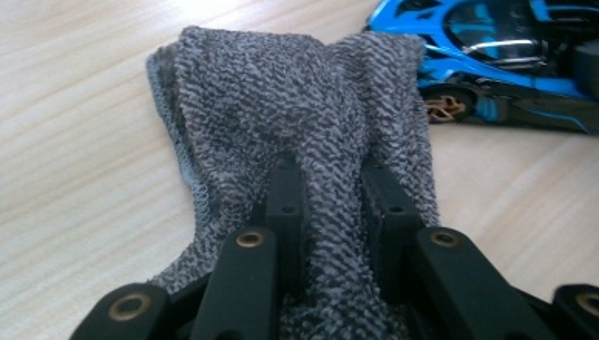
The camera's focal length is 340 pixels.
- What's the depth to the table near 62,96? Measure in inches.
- 5.5 inches
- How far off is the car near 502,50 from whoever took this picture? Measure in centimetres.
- 12.9 centimetres
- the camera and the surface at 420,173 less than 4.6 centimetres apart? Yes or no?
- No
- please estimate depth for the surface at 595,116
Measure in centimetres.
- 13.2 centimetres
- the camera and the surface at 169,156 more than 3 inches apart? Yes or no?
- Yes
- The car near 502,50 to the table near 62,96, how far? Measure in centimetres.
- 18.1 centimetres
